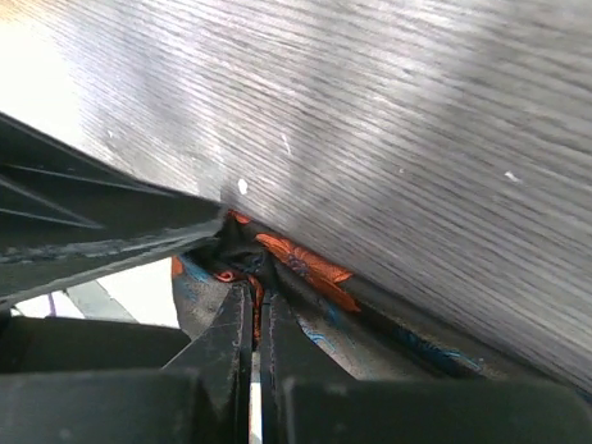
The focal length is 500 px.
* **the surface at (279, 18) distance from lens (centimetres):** 10.7
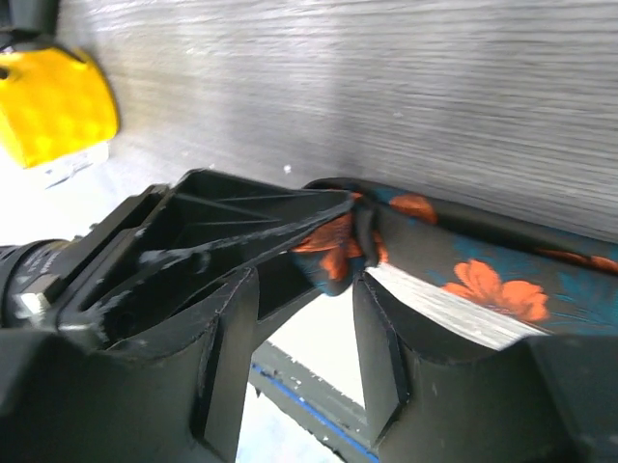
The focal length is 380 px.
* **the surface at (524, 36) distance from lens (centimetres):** 11.7
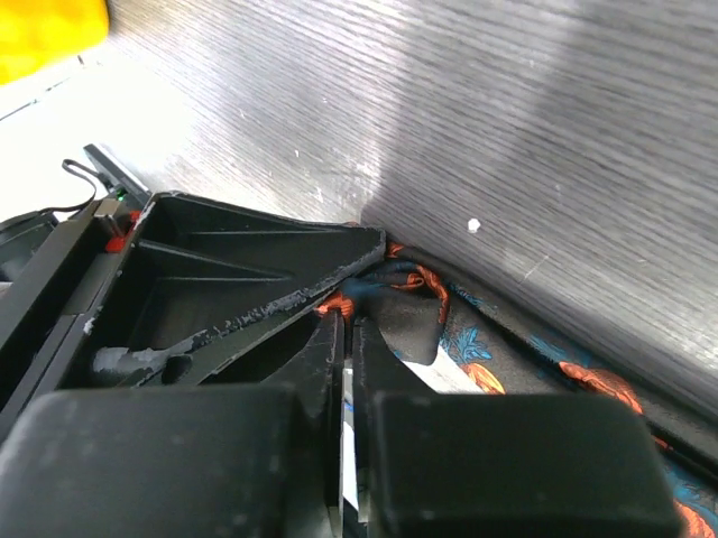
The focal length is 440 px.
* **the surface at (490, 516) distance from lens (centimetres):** 2.9
